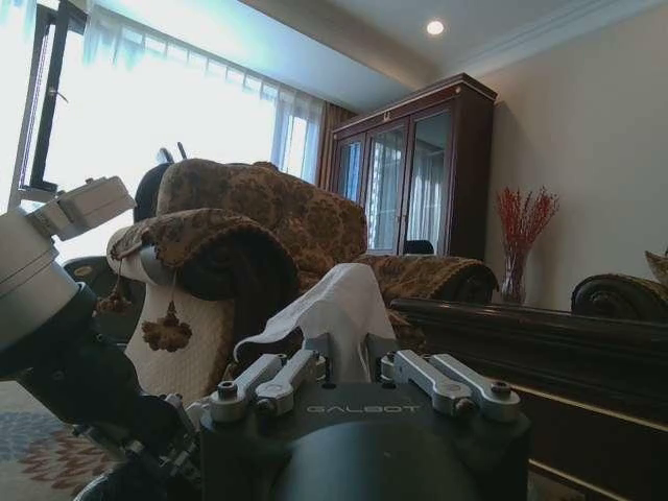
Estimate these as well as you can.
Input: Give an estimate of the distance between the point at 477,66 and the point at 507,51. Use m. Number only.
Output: 0.267
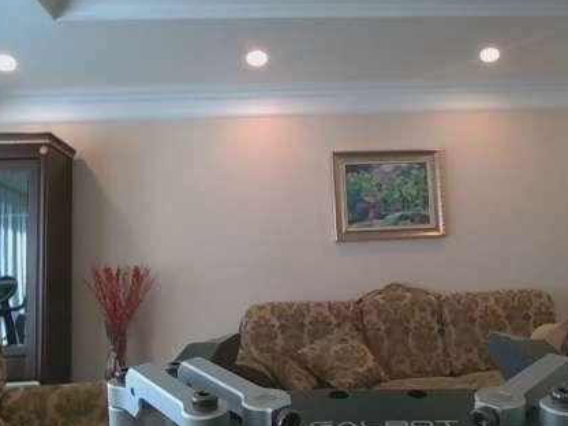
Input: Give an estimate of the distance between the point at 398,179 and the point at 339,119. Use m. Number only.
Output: 0.611
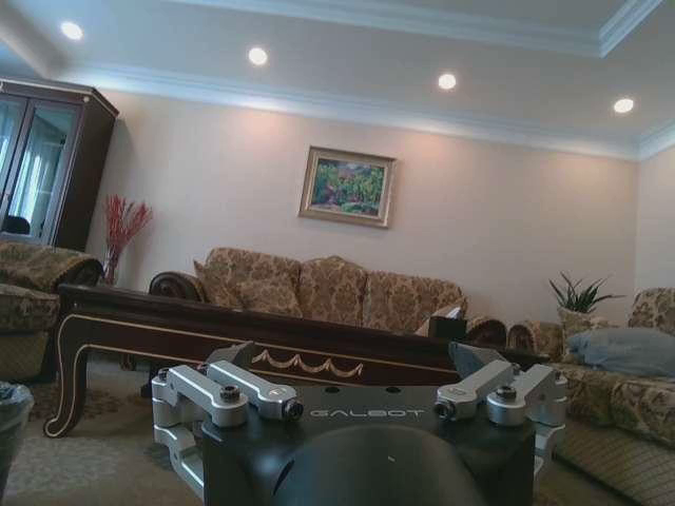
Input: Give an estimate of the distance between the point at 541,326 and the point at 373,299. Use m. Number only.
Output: 1.239
